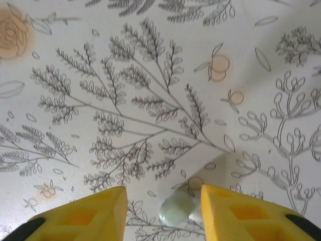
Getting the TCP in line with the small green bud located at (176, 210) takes 0 in to the right and 1 in down.
